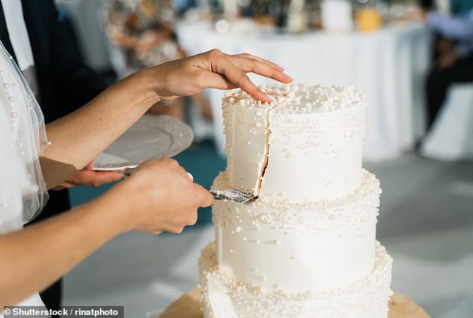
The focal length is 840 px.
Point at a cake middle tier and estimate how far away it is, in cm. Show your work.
Location: (298, 239)
Edge pixels: (215, 248), (375, 231)
Size in the image = sqrt((375 - 215)^2 + (248 - 231)^2) = 161 px
Physical size: about 25.7 cm
Depth = focal length * physical size / size in the image = 840 * 25.7 / 161 = 134.1 cm
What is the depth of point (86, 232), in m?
1.08
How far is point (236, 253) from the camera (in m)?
1.39
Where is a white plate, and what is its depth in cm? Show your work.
Location: (146, 142)
Edge pixels: (95, 163), (189, 126)
Size in the image = sqrt((189 - 95)^2 + (163 - 126)^2) = 101 px
Physical size: about 17.6 cm
Depth = focal length * physical size / size in the image = 840 * 17.6 / 101 = 146.4 cm
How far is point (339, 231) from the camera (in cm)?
133.3
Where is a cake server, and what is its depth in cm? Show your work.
Location: (233, 195)
Edge pixels: (210, 192), (256, 198)
Size in the image = sqrt((256 - 210)^2 + (198 - 192)^2) = 46 px
Physical size: about 7.3 cm
Depth = focal length * physical size / size in the image = 840 * 7.3 / 46 = 133.3 cm
